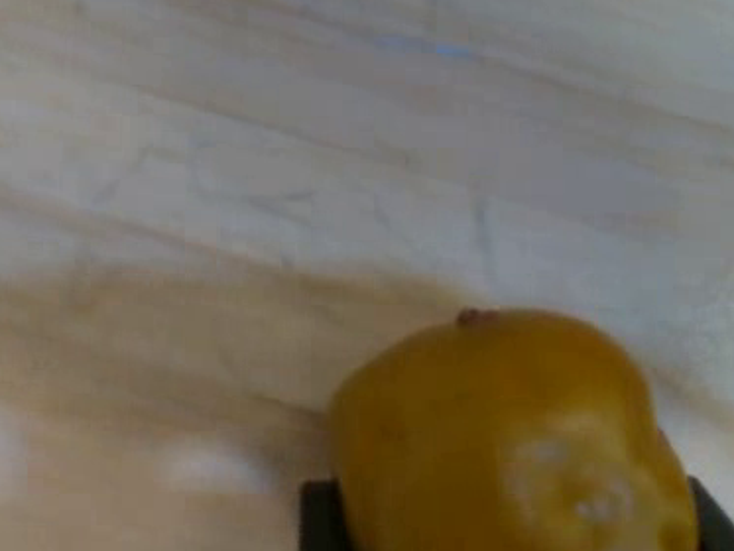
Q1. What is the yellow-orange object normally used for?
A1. It looks like a fruit, for eating.

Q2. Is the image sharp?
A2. No, the image is blurry and low in detail.

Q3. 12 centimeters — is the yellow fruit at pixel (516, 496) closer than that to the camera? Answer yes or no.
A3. no

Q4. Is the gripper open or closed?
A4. The gripper looks open, with its dark fingers apart on either side of the yellow-orange object.

